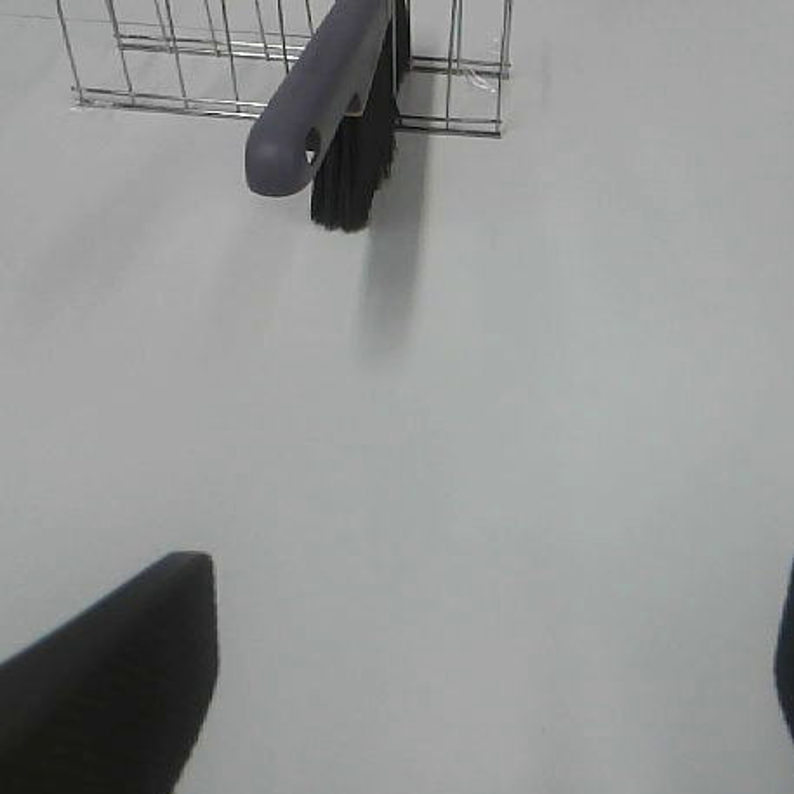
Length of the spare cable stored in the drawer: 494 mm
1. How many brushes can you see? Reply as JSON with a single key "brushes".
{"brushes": 1}
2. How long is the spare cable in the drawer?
The spare cable in the drawer is 494 mm long.
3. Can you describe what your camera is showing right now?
I'm looking down at a plain, pale surface that is mostly empty. Near the top, a brush with a greyish-purple handle and black bristles sits against a wire rack, casting a soft shadow. Two dark gripper fingers show at the lower left and right edges.
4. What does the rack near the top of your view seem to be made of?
Thin metal wire
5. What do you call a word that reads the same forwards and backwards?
A palindrome
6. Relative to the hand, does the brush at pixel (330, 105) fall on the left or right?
Left.
